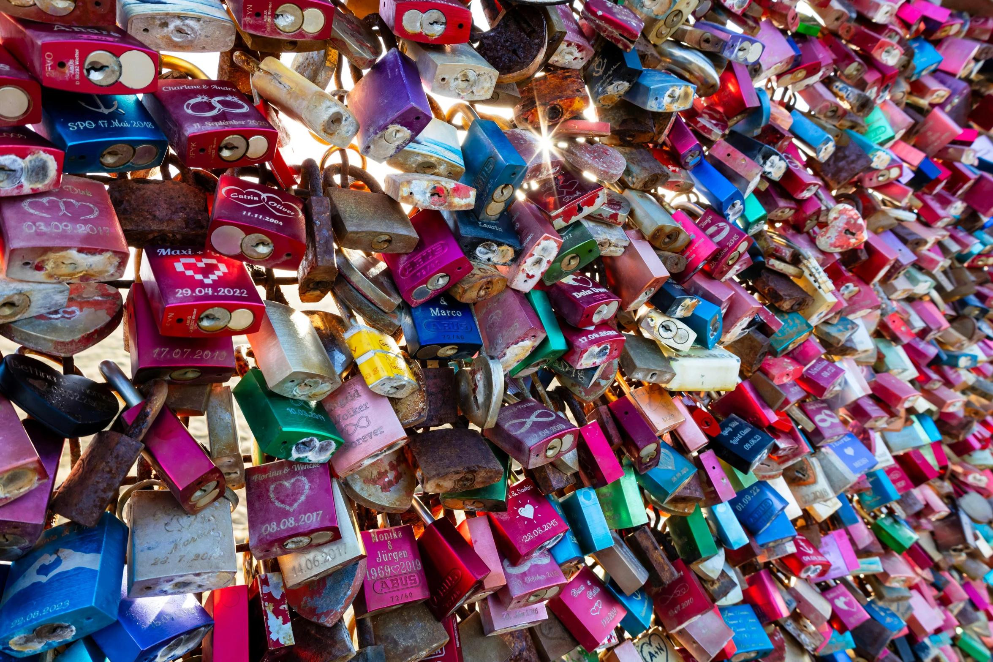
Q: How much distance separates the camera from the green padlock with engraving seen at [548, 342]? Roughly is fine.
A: 42 centimeters
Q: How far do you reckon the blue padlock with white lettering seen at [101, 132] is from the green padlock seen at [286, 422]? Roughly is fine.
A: 13 centimeters
